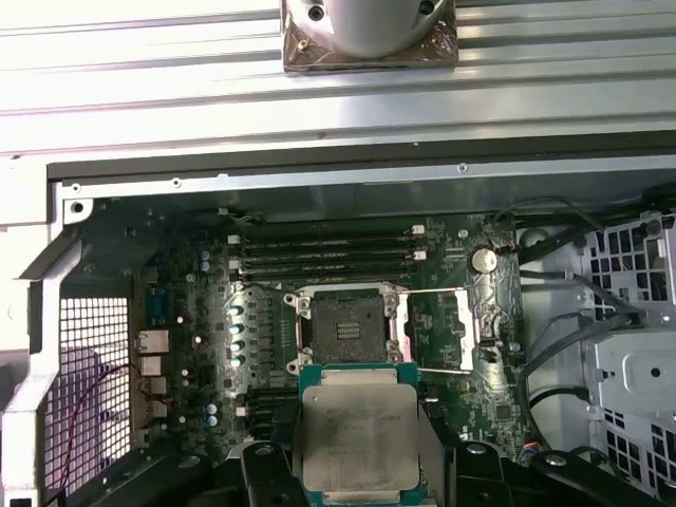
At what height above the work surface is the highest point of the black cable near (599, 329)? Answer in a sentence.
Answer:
It reaches 0.086 m.
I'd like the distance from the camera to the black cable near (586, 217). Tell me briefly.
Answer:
Maybe 0.327 m.
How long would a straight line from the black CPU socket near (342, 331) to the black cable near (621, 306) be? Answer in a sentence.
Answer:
It comes to 0.207 m.
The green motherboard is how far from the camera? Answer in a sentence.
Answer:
It's about 0.344 m away.
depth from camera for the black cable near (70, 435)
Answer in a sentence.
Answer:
The depth is 0.233 m.
